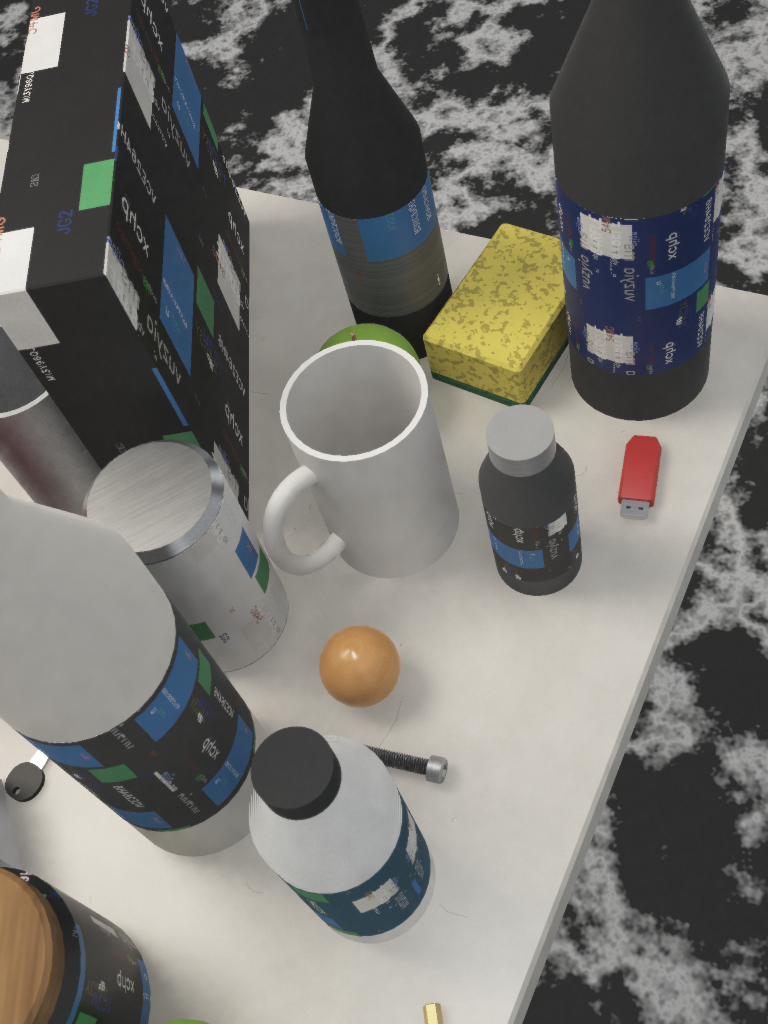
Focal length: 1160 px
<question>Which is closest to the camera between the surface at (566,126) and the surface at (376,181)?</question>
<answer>The surface at (566,126).</answer>
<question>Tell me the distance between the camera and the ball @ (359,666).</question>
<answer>Roughly 21.4 inches.</answer>
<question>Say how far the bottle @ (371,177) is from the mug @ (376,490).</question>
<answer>Roughly 6.2 inches.</answer>
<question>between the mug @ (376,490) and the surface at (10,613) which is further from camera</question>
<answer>The mug @ (376,490).</answer>
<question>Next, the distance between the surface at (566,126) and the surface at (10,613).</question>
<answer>Roughly 11.9 inches.</answer>
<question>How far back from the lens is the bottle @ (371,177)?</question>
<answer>Roughly 22.4 inches.</answer>
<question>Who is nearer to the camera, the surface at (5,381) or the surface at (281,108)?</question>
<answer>The surface at (5,381).</answer>
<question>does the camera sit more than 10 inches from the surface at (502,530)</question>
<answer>Yep.</answer>
